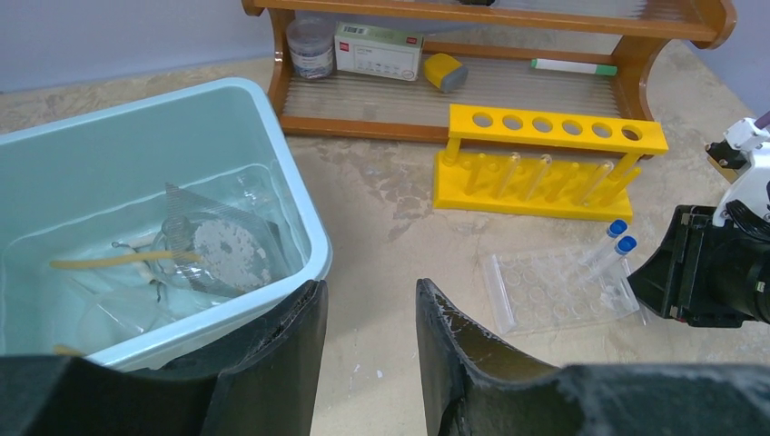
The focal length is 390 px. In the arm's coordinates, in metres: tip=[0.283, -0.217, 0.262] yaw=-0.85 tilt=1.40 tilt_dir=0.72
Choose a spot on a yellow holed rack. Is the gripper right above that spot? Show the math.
Yellow holed rack: pixel (474, 185)
Going straight down, the gripper lands at: (369, 390)
Offset right in the picture ≈ 0.112 m
Offset up in the picture ≈ 0.211 m
Picture right, in the arm's axes = (cos(yaw), sin(yaw)) = (cos(-0.85), sin(-0.85)) = (0.660, -0.751)
Picture up, in the arm's axes = (-sin(yaw), cos(yaw)) = (0.751, 0.660)
Move = offset right · picture right + offset up · picture up = 0.112 · (0.660, -0.751) + 0.211 · (0.751, 0.660) = (0.232, 0.055) m
Target = tip + move = (0.283, -0.217) + (0.232, 0.055) = (0.515, -0.162) m
Length of the move = √(0.232² + 0.055²) = 0.238 m
Lined up (within 0.02 m)? 0.238 ≥ 0.02, so no
